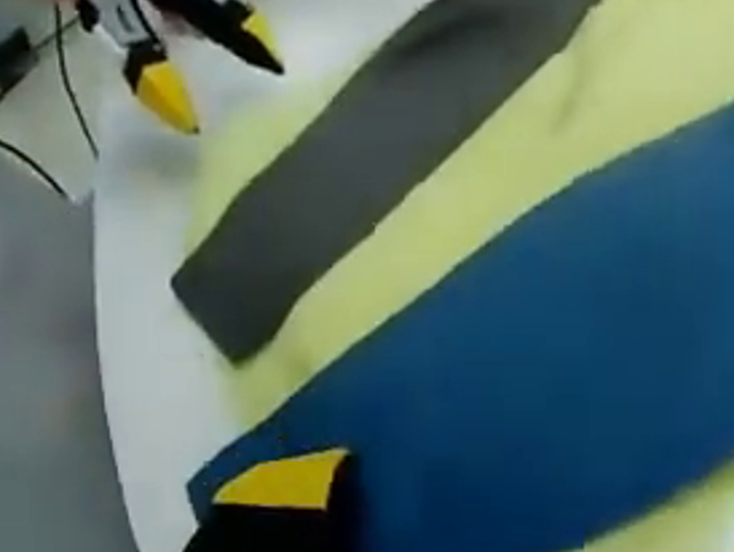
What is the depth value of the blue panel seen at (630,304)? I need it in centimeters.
I'd estimate 15.4 centimeters.
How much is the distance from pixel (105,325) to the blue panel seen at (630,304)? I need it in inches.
10.4 inches or so.
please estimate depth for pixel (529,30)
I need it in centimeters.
Its depth is about 30.5 centimeters.
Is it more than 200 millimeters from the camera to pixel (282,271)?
Yep.
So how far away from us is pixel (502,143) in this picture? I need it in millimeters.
Roughly 250 millimeters from the viewpoint.
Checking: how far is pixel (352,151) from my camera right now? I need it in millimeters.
Approximately 291 millimeters.
